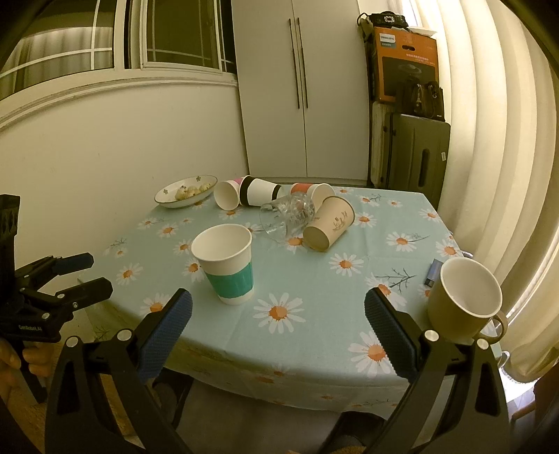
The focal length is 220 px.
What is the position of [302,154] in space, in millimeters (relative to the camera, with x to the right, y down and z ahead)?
(202, -620, 1642)

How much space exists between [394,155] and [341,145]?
55.3cm

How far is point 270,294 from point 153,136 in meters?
0.928

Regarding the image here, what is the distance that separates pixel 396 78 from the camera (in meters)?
0.898

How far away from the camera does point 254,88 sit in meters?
1.413

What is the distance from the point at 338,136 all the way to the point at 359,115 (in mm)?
245

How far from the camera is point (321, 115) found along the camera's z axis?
4.661 ft

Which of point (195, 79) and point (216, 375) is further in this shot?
point (195, 79)

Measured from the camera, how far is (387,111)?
107.3 centimetres

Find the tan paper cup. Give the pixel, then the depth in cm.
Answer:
(328,223), 33.4 cm

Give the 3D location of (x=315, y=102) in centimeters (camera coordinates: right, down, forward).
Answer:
(28.7, -96.3, 137.4)

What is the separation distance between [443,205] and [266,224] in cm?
116.0

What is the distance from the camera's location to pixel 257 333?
236 mm

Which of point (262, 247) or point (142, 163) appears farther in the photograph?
point (142, 163)

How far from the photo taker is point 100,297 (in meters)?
0.124

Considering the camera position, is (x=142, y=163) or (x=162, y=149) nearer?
(x=142, y=163)

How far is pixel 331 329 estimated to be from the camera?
229 millimetres

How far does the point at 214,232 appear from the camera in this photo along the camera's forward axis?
274 millimetres
